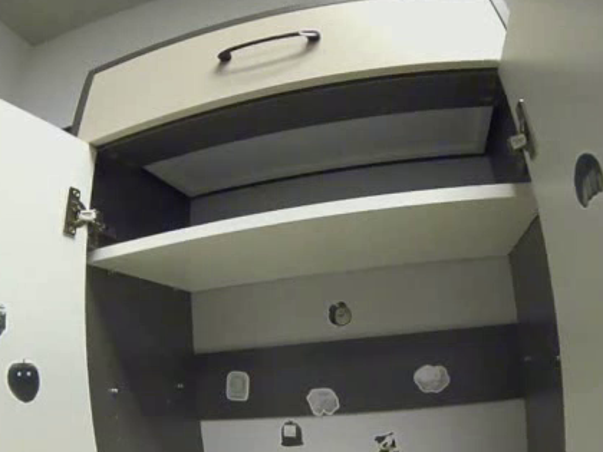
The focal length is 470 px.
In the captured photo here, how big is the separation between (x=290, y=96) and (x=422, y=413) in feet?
1.676

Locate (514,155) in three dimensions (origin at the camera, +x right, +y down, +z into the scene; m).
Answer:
(0.224, -0.098, 0.461)

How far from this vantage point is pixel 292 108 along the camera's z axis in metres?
0.516

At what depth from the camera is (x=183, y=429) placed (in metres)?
0.604

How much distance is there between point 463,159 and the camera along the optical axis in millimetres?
711

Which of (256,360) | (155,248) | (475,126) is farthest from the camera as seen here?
(256,360)

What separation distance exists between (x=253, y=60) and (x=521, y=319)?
518mm

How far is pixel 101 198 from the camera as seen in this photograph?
0.528 meters

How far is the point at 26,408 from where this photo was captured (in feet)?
1.085

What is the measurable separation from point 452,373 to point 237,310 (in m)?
0.355

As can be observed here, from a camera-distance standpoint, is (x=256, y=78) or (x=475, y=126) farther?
(x=475, y=126)

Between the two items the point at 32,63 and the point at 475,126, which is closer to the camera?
the point at 475,126

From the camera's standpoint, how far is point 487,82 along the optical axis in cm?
46.3

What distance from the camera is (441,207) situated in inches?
17.90

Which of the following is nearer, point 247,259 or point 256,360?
point 247,259

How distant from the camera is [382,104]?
51.9 cm

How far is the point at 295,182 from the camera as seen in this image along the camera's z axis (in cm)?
76.5

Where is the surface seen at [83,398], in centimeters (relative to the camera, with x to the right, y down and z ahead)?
(-23.2, 18.5, 41.0)

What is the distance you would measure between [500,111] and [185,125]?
0.359m

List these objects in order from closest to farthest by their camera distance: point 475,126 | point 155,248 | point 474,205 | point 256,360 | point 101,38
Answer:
point 474,205
point 155,248
point 475,126
point 256,360
point 101,38

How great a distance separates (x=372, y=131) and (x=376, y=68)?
0.151 metres

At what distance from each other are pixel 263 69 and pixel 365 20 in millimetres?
136

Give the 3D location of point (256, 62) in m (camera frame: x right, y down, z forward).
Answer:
(-0.054, -0.215, 0.497)
